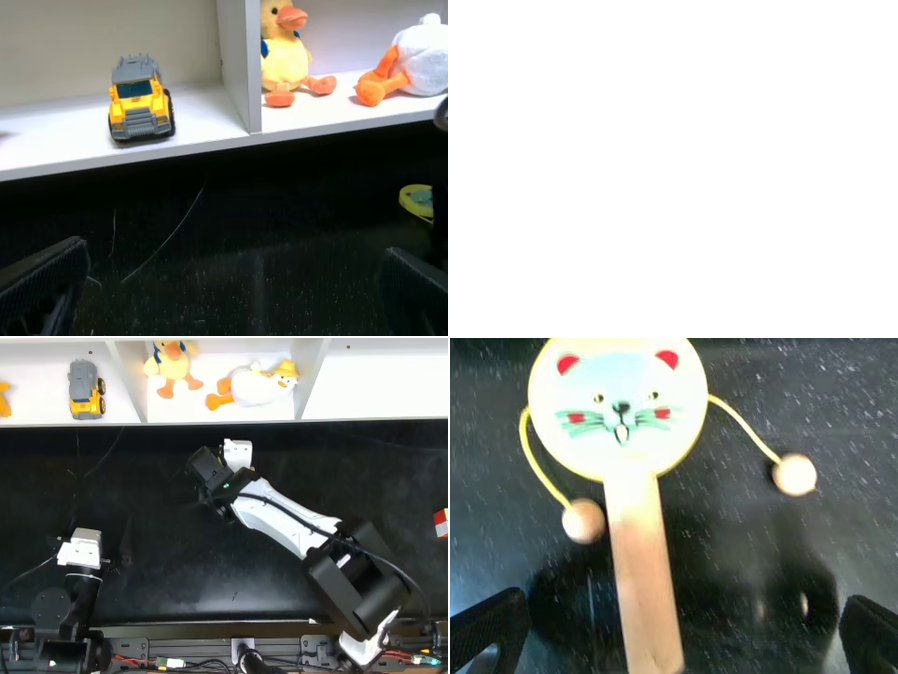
sideways move to the rattle drum seen at (619, 397) (millimeters; use signs: + is left) = 17
gripper advance needed to reach the rattle drum seen at (619, 397) (millimeters) = 9
hand-cam up/down offset from the gripper's centerline to the rattle drum seen at (619, 397) (millimeters; positive means down) = -57
